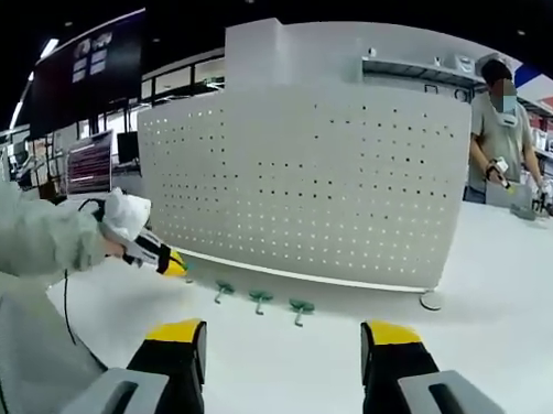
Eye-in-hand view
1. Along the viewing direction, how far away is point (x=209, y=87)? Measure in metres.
3.550
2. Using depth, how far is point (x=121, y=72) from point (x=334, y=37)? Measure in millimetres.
2708
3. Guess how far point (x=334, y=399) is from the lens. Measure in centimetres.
20.7
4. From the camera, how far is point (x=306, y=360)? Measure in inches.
10.7
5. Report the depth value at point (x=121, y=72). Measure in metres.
0.518
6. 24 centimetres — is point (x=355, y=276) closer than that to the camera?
No.
